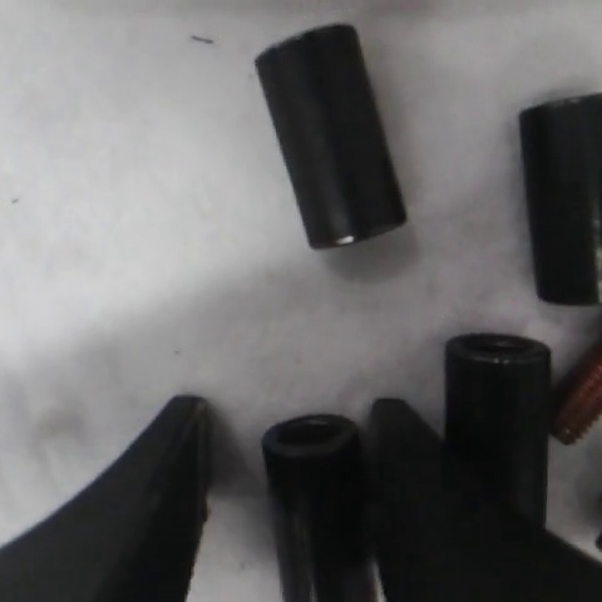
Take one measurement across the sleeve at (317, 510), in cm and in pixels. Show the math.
Actual size ~ 1.6 cm
Edges: (274, 515), (366, 505)
Size in pixels = sqrt((366 - 274)**2 + (515 - 505)**2) = 93 px
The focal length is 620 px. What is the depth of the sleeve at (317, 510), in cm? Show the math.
Depth = focal length * actual size / size in pixels = 620 * 1.6 / 93 = 10.7 cm
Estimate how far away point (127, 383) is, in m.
0.11
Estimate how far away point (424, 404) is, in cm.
11.4
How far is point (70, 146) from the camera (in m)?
0.10
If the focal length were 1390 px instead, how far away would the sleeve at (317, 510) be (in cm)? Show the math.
Depth = focal length * actual size / size in pixels = 1390 * 1.6 / 93 = 23.9 cm
